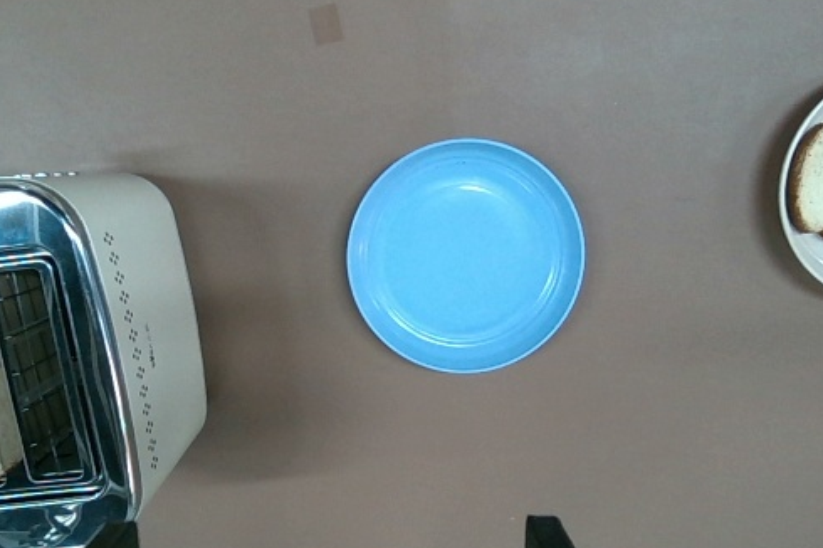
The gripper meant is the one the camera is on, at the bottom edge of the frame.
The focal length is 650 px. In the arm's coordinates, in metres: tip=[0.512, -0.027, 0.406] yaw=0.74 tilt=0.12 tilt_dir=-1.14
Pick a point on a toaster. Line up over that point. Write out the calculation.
Toaster: pixel (128, 328)
Going straight down, the gripper lands at: (383, 261)
Gap right in the picture ≈ -0.166 m
Gap up in the picture ≈ -0.018 m
Picture right, in the arm's axes = (cos(yaw), sin(yaw)) = (cos(0.74), sin(0.74)) = (0.738, 0.674)
Picture up, in the arm's axes = (-sin(yaw), cos(yaw)) = (-0.674, 0.738)
Move = gap right × picture right + gap up × picture up = -0.166 × (0.738, 0.674) + (-0.018) × (-0.674, 0.738) = (-0.110, -0.125) m
Goal = tip + move = (0.512, -0.027) + (-0.110, -0.125) = (0.402, -0.152) m
Length of the move = √((-0.110)² + (-0.125)²) = 0.167 m
Lined up already (within 0.02 m)? 0.167 ≥ 0.02, so no
